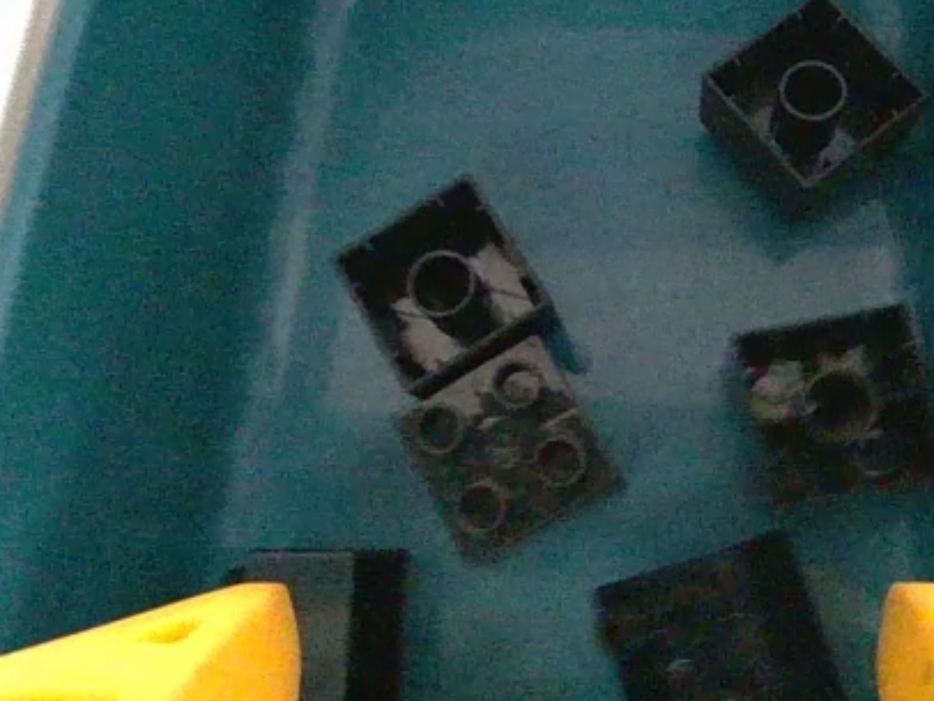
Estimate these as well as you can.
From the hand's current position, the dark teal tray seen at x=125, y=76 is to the left.
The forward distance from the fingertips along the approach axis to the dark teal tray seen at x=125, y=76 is 9.0 cm.
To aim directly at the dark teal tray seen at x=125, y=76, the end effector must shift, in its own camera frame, up.
